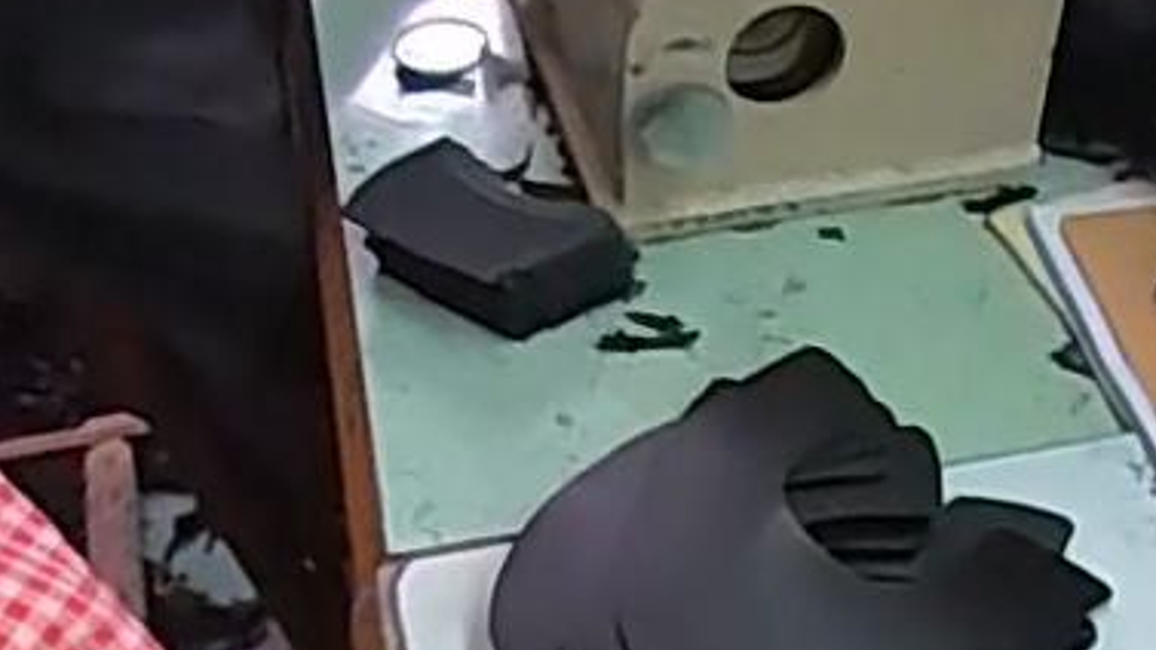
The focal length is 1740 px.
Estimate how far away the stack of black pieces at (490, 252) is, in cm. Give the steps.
Edges: (364, 178), (612, 303)
Physical span ≈ 13.2 cm
Span in pixels = √((612 − 364)² + (303 − 178)²) = 278 px
Depth = focal length × physical span / span in pixels = 1740 × 13.2 / 278 = 82.6 cm
